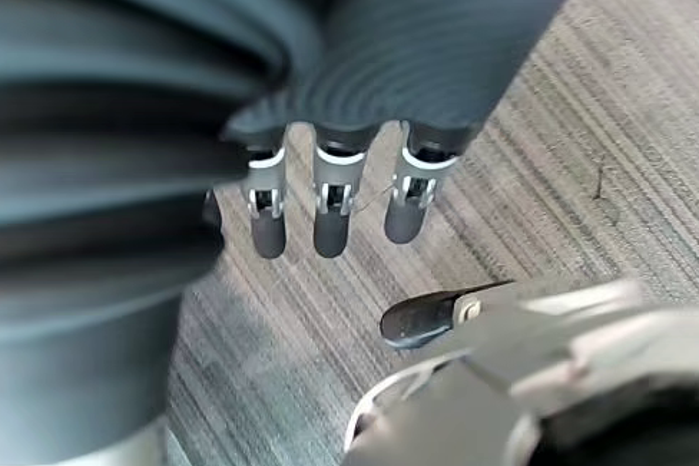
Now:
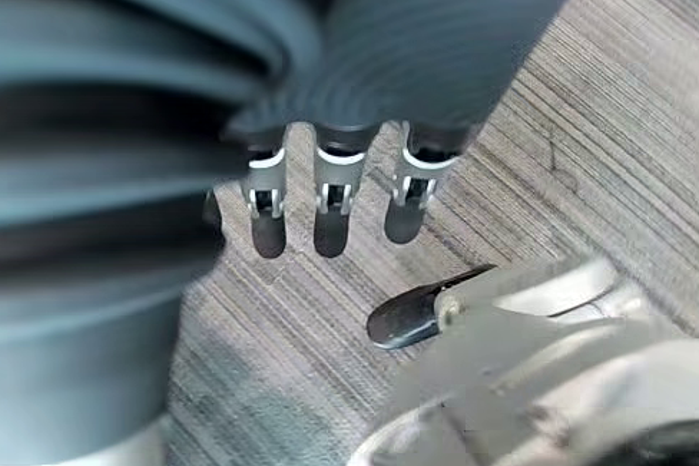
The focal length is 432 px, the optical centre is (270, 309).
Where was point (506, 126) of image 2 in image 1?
[558, 146]
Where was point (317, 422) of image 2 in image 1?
[315, 407]
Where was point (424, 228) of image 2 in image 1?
[456, 236]
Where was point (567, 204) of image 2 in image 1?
[604, 234]
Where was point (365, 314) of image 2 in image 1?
[381, 310]
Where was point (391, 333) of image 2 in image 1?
[403, 332]
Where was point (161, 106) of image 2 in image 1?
on the gripper
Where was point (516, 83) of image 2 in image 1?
[577, 104]
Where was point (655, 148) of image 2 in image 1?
out of view
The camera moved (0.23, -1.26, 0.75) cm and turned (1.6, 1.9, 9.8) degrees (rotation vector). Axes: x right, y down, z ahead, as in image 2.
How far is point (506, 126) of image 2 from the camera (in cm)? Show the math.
Match in image 1: (558, 146)
Lens distortion: small
Corrected for the turn = (558, 146) rotated by (-1.6, -1.9, -9.8) degrees = (505, 119)
Shift in y = 119 - 126 = -7 px, too small to triangulate
Depth by eye ≈ 51.8 cm
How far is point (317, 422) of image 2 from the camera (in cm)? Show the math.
Match in image 1: (315, 407)
Lens distortion: small
Corrected for the turn = (315, 407) rotated by (-1.6, -1.9, -9.8) degrees = (318, 411)
Shift in y = 411 - 422 = -11 px
Pixels from centre = 411 - 309 = 102 px
Depth = (focal length × move down - pixels from centre × move ahead) / shift = (432 × (-1.26) - 102 × 0.75) / (-11) = (-544.32 - 76.5) / (-11) = -620.82 / (-11) = 56.4 cm
